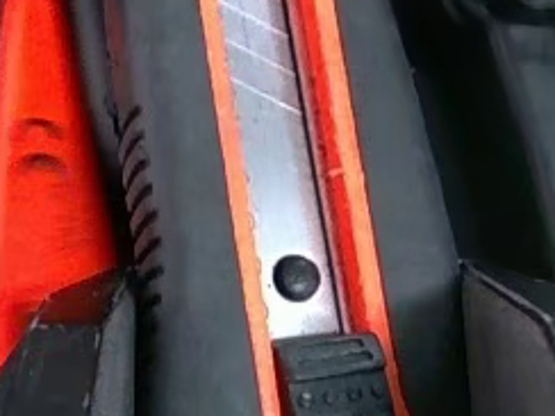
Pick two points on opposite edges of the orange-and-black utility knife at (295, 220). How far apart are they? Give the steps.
Physical size ≈ 3.9 cm
Opposite edges: (131, 226), (447, 216)
Size in the image = √((447 − 131)² + (226 − 216)²) = 316 px
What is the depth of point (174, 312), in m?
0.098
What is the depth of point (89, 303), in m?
0.099
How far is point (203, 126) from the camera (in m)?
0.106
